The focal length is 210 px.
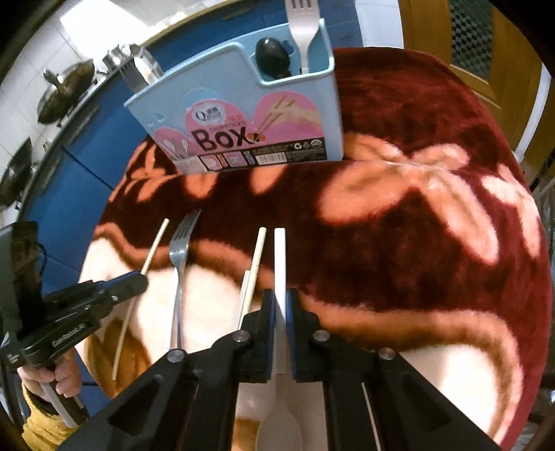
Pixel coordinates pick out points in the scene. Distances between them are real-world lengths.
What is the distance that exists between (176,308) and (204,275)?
0.036 m

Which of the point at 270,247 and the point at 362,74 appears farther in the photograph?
the point at 362,74

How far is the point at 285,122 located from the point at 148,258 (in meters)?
0.174

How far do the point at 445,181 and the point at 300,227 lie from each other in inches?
4.62

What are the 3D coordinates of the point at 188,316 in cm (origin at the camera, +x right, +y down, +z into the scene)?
(-6.8, 5.7, 14.3)

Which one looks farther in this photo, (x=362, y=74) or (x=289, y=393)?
(x=362, y=74)

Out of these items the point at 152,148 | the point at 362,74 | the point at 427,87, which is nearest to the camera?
the point at 427,87

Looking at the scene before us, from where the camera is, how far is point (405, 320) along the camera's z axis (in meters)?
0.098

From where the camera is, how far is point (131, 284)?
0.516ft

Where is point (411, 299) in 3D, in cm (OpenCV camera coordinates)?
(7.6, 3.3, 10.1)

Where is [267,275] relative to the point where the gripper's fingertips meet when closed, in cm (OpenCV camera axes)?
(-0.8, -1.4, 0.7)

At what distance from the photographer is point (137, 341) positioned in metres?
0.151

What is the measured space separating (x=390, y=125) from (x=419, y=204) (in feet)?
0.326

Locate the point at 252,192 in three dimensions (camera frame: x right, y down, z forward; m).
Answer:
(-0.021, -0.040, 0.169)

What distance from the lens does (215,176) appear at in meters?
0.194

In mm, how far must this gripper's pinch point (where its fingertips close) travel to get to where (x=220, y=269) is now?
50

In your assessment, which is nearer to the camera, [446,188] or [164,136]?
[446,188]

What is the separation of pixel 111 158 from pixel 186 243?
64.6 cm

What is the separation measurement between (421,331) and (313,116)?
15.5 centimetres

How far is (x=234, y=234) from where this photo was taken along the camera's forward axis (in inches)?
6.19

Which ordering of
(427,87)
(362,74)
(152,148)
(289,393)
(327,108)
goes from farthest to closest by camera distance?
(152,148)
(362,74)
(427,87)
(327,108)
(289,393)

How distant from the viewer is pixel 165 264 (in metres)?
0.173

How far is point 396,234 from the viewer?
4.67 inches

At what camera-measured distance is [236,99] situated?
0.124 m

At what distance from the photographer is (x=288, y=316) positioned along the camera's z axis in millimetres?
95

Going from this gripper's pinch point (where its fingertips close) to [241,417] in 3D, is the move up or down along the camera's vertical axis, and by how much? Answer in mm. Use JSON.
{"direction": "down", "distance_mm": 79}

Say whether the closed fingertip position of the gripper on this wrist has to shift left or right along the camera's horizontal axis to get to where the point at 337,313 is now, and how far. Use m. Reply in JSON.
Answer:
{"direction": "right", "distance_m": 0.032}
